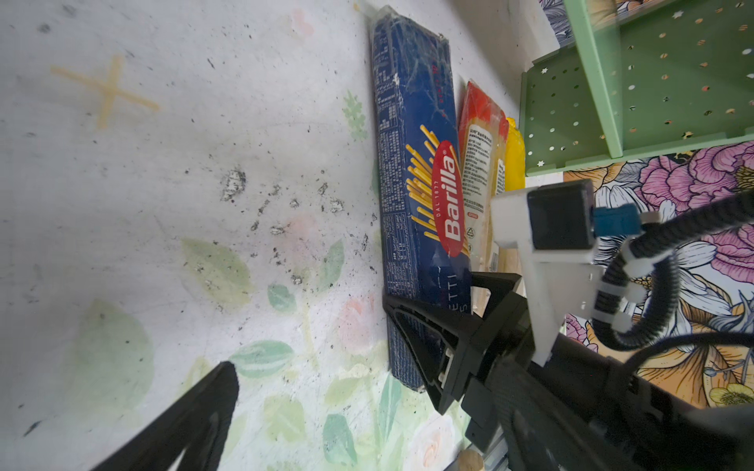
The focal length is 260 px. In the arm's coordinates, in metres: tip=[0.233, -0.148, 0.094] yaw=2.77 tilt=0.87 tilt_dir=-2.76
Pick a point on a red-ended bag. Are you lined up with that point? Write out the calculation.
Red-ended bag: at (481, 163)
Going straight down, the gripper lands at: (269, 328)
Gap right in the picture: about 0.218 m
Gap up in the picture: about 0.131 m
Picture right, in the arm's axes = (cos(yaw), sin(yaw)) = (cos(2.77), sin(2.77)) = (-0.932, 0.363)
Picture up, in the arm's axes = (-sin(yaw), cos(yaw)) = (-0.363, -0.932)
Move = gap right * picture right + gap up * picture up = 0.218 * (-0.932, 0.363) + 0.131 * (-0.363, -0.932) = (-0.251, -0.043) m
New position = tip + move = (0.233, -0.148) + (-0.251, -0.043) = (-0.018, -0.191) m
Distance to move = sqrt((-0.251)^2 + (-0.043)^2) = 0.255 m
Lined up (within 0.02 m)? 0.255 >= 0.02, so no
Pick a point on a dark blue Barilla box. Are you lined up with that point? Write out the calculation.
Dark blue Barilla box: at (412, 163)
Going straight down, the gripper lands at: (269, 328)
Gap right in the picture: about 0.089 m
Gap up in the picture: about 0.103 m
Picture right, in the arm's axes = (cos(yaw), sin(yaw)) = (cos(2.77), sin(2.77)) = (-0.932, 0.363)
Picture up, in the arm's axes = (-sin(yaw), cos(yaw)) = (-0.363, -0.932)
Move = gap right * picture right + gap up * picture up = 0.089 * (-0.932, 0.363) + 0.103 * (-0.363, -0.932) = (-0.120, -0.064) m
New position = tip + move = (0.233, -0.148) + (-0.120, -0.064) = (0.113, -0.212) m
Distance to move = sqrt((-0.120)^2 + (-0.064)^2) = 0.136 m
Lined up (within 0.02 m)? 0.136 >= 0.02, so no
